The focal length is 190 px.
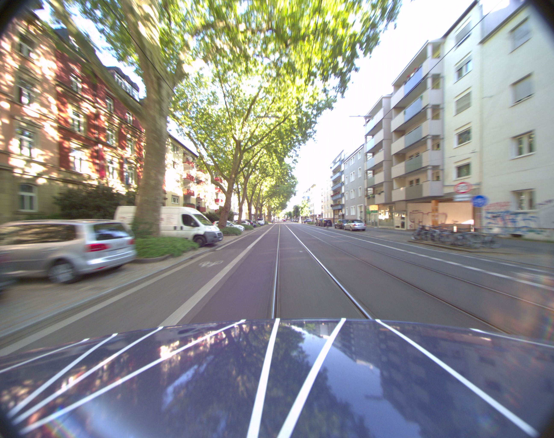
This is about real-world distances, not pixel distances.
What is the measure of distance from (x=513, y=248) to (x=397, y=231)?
1178cm

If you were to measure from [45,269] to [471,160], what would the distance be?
2406cm

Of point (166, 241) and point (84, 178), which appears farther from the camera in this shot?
point (84, 178)

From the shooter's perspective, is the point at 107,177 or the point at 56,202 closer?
the point at 56,202

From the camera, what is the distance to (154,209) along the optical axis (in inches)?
352

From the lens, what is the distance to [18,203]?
1267 cm

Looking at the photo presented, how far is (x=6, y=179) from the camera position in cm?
1168

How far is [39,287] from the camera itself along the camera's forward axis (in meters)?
5.15

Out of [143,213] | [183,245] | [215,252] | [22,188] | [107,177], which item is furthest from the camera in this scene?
[107,177]

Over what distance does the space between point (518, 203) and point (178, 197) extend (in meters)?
38.2

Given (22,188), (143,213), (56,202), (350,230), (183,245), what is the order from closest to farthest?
(143,213), (183,245), (22,188), (56,202), (350,230)

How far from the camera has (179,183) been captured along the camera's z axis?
32908mm

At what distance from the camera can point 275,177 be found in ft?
139

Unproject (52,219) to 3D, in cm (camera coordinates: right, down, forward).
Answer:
(-1607, -14, 1387)

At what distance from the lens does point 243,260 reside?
8161mm

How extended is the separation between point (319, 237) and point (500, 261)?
10.1 metres

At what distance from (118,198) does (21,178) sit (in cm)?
504

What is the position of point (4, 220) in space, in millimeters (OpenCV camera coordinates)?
(-16307, -18, 11582)

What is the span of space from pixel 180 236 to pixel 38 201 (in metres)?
11.9

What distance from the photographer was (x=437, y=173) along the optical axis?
18.7m

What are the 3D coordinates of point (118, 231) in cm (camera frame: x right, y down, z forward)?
(-500, 33, 610)

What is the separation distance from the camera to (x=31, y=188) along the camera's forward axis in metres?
13.9

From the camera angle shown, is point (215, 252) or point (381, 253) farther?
point (215, 252)
